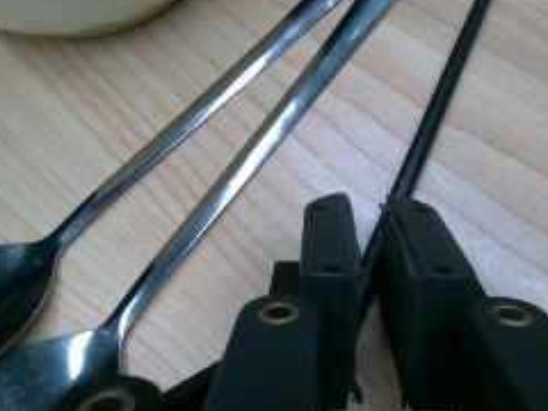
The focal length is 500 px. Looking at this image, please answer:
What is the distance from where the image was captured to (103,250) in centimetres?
12.4

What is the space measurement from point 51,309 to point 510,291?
4.06 inches

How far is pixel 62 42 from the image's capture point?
0.161 meters

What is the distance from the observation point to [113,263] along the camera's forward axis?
121mm

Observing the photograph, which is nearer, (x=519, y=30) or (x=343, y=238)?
(x=343, y=238)

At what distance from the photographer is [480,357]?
0.062 meters

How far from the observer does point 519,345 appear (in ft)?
0.195

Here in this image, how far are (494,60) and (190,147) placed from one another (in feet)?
0.286

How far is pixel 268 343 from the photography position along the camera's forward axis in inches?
2.51

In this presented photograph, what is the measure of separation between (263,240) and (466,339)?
0.059m

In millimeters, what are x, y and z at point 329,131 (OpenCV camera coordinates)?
(15, -19, 131)

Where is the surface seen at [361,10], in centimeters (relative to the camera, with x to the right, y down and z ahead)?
(2.7, -5.9, 14.9)

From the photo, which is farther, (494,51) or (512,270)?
(494,51)

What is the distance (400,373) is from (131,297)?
0.064 m

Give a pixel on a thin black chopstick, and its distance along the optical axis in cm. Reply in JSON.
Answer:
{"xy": [441, 94], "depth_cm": 13.0}

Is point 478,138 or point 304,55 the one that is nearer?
point 478,138

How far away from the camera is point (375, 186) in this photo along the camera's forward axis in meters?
0.121

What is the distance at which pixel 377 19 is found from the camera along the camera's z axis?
0.147 m
